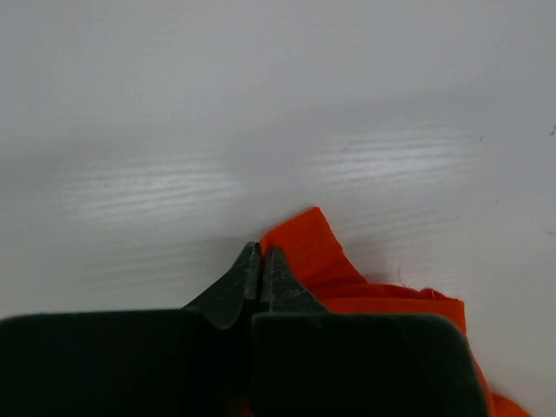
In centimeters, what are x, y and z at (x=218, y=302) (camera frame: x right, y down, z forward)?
(-1.5, 2.2, 8.3)

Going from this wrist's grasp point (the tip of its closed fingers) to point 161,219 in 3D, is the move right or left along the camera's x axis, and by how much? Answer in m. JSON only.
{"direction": "left", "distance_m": 0.045}

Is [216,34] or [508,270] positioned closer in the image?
[216,34]

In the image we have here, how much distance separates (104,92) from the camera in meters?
0.136

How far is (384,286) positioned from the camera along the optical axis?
141 millimetres

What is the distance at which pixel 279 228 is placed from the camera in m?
0.142

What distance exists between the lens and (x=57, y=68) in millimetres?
134

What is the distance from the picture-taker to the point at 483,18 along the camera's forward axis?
14.1 centimetres

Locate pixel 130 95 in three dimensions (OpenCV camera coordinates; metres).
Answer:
(-0.061, -0.048, 0.137)

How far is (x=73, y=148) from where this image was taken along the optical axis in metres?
0.138

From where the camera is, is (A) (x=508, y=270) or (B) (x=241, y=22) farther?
(A) (x=508, y=270)

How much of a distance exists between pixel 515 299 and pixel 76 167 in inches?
8.07

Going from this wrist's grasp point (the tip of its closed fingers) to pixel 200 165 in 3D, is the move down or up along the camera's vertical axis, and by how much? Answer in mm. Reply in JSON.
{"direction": "up", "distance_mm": 36}

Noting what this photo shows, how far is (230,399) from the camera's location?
0.065 meters

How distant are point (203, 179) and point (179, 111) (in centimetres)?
2.9

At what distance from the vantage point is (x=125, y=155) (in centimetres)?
14.0

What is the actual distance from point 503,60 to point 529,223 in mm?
73

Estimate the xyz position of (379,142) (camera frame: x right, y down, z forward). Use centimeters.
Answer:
(4.2, -3.0, 14.5)

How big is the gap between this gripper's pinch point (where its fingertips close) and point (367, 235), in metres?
0.045

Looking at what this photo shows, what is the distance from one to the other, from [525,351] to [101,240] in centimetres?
20.3

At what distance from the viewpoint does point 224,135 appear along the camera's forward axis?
0.463 ft

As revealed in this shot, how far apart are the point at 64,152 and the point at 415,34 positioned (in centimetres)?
15.3

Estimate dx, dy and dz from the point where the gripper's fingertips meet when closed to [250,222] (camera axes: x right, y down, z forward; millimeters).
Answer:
(-7, -12, -3)

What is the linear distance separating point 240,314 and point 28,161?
12.3 cm
